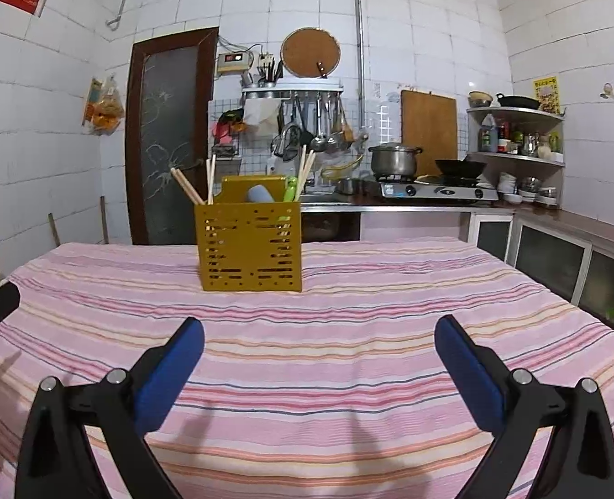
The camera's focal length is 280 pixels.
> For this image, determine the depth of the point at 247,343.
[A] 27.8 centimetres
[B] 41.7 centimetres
[A]
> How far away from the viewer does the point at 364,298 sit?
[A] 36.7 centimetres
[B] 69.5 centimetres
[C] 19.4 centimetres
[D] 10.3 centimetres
[A]
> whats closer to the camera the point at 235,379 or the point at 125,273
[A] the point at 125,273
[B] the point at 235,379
[B]
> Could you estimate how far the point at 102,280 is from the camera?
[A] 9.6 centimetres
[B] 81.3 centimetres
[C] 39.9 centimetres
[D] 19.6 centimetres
[C]
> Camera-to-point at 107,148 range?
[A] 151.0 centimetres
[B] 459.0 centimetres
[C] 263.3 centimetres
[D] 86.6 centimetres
[A]
